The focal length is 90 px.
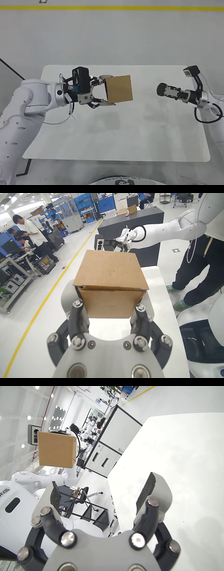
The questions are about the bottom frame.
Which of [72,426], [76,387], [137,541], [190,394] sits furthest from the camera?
[76,387]

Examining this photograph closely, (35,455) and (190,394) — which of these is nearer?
(190,394)

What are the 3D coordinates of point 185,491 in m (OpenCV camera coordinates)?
(0.227, 0.042, 0.295)

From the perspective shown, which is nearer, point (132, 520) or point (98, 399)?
point (132, 520)

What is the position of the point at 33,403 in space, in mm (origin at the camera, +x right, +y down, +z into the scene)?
(-4270, -4083, 4317)

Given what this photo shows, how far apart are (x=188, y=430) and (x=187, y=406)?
114.3 cm

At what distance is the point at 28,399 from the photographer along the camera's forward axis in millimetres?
3941

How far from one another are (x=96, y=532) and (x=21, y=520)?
34.8 cm

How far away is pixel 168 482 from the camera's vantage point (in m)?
0.36

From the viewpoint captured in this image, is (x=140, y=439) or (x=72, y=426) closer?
(x=140, y=439)

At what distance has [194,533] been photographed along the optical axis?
233 mm

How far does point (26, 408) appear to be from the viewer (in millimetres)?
4104

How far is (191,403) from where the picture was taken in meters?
1.02

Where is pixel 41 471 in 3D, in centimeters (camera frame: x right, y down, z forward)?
(-463.1, -48.3, 564.9)

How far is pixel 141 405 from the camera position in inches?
88.82

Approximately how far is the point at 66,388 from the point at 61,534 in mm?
8120

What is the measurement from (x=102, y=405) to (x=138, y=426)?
21.553 ft

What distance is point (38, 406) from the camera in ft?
15.37

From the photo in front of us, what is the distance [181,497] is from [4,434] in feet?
21.46

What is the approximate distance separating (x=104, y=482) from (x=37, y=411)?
240.50 inches

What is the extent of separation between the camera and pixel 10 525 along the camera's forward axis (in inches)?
10.41

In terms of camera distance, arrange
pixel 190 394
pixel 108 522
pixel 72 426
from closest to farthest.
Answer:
pixel 190 394
pixel 108 522
pixel 72 426

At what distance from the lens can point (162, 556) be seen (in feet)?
0.22
